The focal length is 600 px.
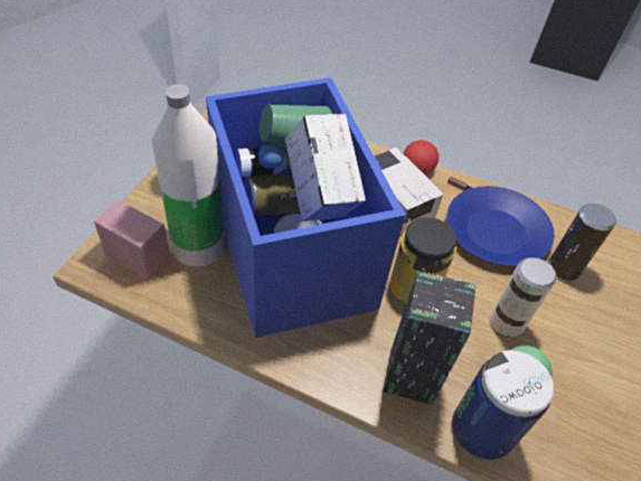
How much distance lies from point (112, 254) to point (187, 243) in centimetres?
13.3

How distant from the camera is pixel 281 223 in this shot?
1.006 metres

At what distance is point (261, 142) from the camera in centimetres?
99.0

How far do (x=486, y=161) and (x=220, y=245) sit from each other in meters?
1.834

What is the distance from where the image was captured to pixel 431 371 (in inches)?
30.66

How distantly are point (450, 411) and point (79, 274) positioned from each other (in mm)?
605

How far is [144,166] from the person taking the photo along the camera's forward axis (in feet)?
7.890

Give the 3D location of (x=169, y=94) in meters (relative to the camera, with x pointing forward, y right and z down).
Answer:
(0.753, -0.192, -0.185)

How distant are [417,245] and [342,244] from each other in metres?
0.136

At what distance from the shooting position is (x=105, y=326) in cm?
191.6

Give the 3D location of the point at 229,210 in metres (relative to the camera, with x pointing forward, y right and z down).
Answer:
(0.886, -0.135, -0.044)

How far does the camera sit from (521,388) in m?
0.706

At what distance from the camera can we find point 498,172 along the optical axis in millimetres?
2523

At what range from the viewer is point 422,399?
0.840 m

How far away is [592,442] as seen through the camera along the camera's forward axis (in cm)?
83.0

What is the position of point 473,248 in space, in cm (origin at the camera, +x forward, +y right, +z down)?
(101.7, 25.3, 1.4)

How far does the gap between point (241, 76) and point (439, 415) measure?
7.556 ft
